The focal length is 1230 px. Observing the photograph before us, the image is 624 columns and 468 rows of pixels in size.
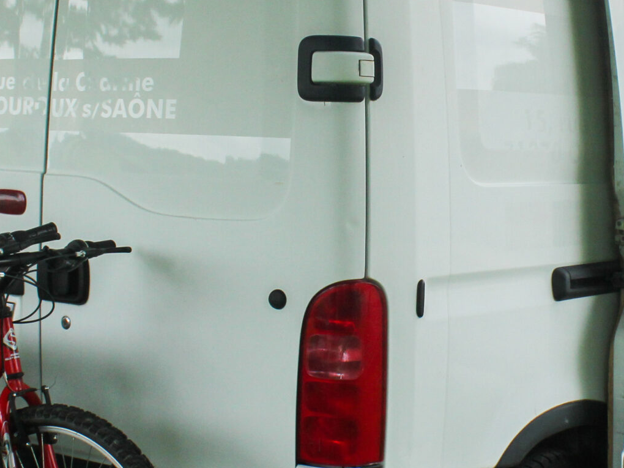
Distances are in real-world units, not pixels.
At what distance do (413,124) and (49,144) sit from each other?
3.38ft

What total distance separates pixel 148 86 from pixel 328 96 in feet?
1.78

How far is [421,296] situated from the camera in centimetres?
281

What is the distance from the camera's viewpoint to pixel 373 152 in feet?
8.95

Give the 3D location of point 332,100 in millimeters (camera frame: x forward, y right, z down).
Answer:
(2717, 45, -295)

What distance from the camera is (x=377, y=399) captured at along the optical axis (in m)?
2.76

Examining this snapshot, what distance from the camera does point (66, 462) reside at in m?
3.17

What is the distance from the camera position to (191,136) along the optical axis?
9.69ft

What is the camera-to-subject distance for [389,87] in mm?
2758

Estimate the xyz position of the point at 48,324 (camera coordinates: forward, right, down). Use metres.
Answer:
(3.29, -0.70, 0.24)

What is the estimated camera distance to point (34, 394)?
3.11 metres

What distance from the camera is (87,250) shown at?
3.00 metres

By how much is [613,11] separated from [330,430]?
137 centimetres

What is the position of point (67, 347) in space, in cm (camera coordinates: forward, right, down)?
(325, -65, 30)

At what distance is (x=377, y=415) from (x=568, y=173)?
3.00ft

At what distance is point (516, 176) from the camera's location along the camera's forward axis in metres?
3.08
